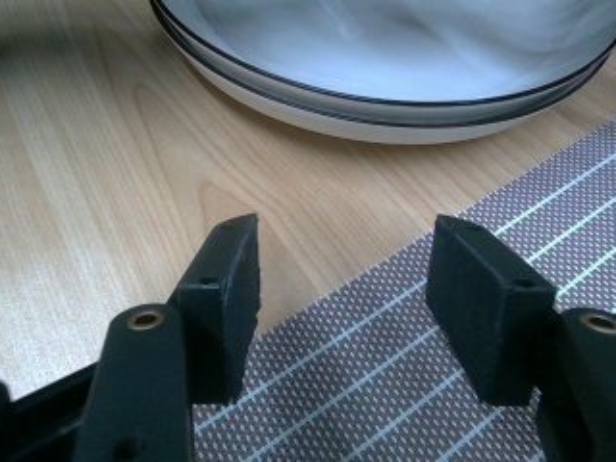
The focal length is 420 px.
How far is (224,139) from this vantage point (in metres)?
0.15

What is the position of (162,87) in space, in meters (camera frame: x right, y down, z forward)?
(-0.059, -0.058, 0.167)

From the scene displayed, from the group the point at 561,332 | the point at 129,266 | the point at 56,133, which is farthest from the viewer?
the point at 56,133

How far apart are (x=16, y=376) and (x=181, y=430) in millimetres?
89

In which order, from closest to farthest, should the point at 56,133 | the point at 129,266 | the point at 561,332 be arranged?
the point at 561,332 < the point at 129,266 < the point at 56,133

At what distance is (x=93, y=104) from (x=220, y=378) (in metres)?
0.13

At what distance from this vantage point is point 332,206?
140 millimetres

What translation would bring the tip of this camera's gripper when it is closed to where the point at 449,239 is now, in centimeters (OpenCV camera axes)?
(2.2, -0.5, -2.4)

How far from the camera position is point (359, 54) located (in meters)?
0.17

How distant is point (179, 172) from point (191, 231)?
0.03m

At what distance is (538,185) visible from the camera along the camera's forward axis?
0.15 meters

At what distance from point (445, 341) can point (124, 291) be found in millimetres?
93

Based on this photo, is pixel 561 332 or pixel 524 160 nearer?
pixel 561 332

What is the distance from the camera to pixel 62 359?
0.11 meters

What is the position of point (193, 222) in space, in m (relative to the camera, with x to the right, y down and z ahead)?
(-0.037, -0.003, 0.135)

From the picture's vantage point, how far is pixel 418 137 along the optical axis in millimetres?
125

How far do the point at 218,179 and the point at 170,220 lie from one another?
0.072 ft

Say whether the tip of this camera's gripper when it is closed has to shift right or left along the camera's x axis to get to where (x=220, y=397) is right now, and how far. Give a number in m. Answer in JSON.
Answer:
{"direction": "left", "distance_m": 0.023}

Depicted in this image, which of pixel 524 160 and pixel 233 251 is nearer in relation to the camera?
pixel 233 251

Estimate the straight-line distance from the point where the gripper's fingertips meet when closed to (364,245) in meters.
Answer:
0.02

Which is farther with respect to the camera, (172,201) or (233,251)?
(172,201)

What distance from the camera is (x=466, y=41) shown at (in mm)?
173

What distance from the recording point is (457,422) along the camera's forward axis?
10.7 centimetres

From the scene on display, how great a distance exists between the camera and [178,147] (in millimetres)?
151

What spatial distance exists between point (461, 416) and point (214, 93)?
141mm

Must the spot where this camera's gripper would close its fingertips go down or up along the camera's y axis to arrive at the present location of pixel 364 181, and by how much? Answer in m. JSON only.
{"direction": "up", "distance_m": 0.023}

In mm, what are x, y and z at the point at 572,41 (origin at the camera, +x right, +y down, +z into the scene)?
(96, -69, 152)
